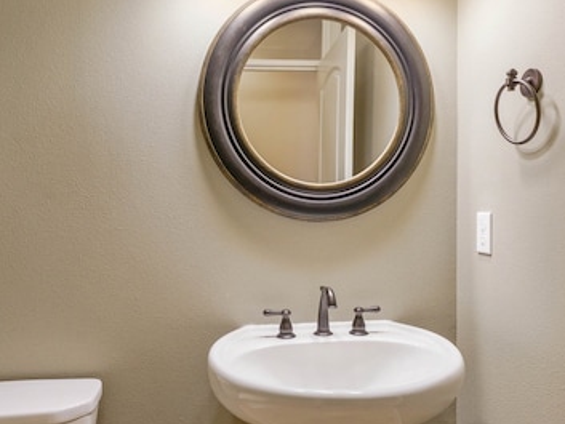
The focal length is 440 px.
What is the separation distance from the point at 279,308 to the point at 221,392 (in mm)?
406

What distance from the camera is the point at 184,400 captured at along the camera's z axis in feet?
4.41

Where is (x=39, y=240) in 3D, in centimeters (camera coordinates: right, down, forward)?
(-70, 8, 131)

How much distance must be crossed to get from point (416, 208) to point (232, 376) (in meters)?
0.80

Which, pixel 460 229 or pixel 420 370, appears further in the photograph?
pixel 460 229

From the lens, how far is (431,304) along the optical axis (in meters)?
1.42

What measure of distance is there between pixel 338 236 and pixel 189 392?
2.15 ft

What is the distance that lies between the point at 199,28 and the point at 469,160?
0.92 metres

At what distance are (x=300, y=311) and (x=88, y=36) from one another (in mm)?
1038

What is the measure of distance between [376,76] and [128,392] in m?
1.22

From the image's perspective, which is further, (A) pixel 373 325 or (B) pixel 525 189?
(A) pixel 373 325

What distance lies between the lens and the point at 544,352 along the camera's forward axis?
0.99 metres

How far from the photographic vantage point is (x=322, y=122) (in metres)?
1.38

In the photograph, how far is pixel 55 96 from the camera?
1316mm

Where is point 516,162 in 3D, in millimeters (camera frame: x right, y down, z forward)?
(591, -125, 1103)

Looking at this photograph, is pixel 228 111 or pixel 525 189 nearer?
pixel 525 189

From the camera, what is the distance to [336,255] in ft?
4.56

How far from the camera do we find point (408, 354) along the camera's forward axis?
3.97ft

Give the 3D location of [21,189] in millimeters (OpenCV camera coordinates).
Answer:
(-752, -65, 1306)

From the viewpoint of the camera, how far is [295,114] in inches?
53.9

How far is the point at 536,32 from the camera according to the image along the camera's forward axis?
1.03 meters
